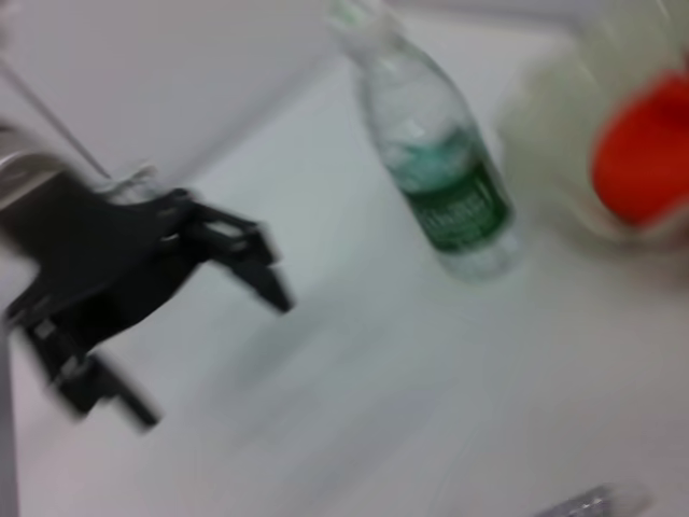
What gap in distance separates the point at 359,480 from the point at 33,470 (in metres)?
0.295

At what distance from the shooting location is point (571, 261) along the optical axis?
1.282 ft

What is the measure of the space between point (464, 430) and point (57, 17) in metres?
0.592

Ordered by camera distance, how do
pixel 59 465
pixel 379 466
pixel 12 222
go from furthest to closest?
pixel 59 465
pixel 379 466
pixel 12 222

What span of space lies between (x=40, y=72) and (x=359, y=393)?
1.696ft

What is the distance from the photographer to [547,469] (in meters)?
0.311

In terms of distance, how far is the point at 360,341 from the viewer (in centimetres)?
43.3

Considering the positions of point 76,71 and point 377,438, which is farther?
point 76,71

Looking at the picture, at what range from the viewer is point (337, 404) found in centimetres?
40.4

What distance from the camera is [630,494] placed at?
285 mm

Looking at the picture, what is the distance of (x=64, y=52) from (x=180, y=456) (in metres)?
0.467

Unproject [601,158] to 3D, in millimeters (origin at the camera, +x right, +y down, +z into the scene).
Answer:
(135, -55, 356)

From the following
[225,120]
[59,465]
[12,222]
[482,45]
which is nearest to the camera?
[12,222]

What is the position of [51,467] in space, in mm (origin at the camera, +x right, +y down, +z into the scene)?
(-228, 158, 500)

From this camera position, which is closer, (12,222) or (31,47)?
(12,222)

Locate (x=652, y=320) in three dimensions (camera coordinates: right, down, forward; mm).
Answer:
(155, 31, 338)

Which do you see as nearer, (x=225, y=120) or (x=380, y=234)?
(x=380, y=234)

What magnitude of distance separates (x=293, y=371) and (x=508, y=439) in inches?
6.50

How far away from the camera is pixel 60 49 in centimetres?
68.6

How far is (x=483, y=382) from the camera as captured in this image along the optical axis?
0.362 metres

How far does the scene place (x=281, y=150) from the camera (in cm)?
68.4

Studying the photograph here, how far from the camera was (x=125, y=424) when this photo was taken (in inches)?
19.42

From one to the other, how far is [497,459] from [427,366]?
0.077 m
